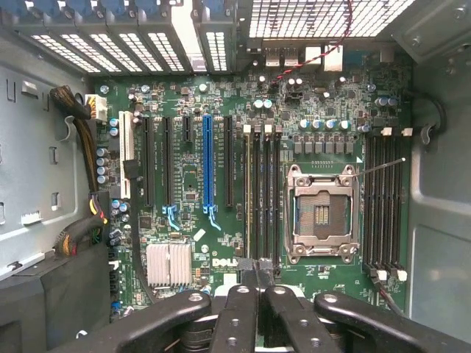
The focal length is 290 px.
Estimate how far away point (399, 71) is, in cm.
29.1
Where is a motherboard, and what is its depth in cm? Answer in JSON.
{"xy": [254, 158], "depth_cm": 29.4}
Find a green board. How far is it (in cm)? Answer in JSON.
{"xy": [229, 95], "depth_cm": 29.3}
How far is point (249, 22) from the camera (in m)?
0.225
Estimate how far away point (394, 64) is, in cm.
28.9
